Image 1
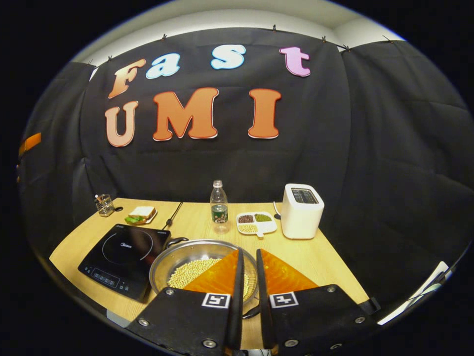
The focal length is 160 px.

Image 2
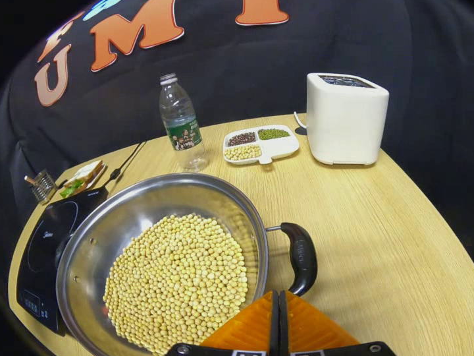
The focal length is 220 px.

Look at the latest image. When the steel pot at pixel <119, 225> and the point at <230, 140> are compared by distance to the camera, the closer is the steel pot at pixel <119, 225>.
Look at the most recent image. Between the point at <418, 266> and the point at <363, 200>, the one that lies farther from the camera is the point at <363, 200>.
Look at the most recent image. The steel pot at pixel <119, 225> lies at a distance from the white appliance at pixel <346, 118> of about 15.5 in.
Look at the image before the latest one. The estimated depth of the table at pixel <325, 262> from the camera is 14.6 in.
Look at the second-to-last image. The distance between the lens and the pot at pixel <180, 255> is 15.1 in.
